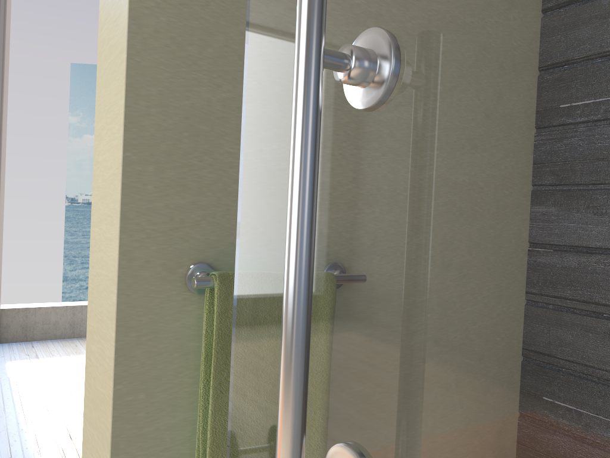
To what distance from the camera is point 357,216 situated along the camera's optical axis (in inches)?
12.3

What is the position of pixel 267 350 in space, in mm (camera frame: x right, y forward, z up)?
(-28, 400, -92)

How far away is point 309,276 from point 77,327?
14.4ft

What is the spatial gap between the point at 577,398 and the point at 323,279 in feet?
0.56

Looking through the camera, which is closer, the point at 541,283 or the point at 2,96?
the point at 541,283

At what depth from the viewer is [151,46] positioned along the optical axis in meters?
0.71

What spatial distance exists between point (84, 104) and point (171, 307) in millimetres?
35314

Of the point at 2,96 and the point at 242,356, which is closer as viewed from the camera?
the point at 242,356

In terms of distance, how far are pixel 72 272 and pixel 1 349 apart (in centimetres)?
3144

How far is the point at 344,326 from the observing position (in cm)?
32

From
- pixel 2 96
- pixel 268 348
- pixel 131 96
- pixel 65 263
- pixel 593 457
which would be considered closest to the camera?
pixel 593 457

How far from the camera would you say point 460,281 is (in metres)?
0.24

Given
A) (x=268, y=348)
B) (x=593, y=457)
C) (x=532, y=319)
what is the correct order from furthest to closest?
(x=268, y=348), (x=532, y=319), (x=593, y=457)

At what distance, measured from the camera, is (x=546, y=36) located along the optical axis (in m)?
0.21

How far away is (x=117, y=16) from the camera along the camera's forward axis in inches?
29.3

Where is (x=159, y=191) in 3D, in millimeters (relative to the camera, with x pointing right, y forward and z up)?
(-200, 728, 51)

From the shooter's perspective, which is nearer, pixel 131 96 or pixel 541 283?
pixel 541 283

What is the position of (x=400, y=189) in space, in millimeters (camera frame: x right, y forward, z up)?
(51, 281, 21)

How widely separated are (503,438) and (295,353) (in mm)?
106

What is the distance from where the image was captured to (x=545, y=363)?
0.21 m

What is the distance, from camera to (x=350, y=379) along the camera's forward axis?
1.03ft

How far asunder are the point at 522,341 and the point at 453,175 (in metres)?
0.08

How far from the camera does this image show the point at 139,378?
2.38 feet
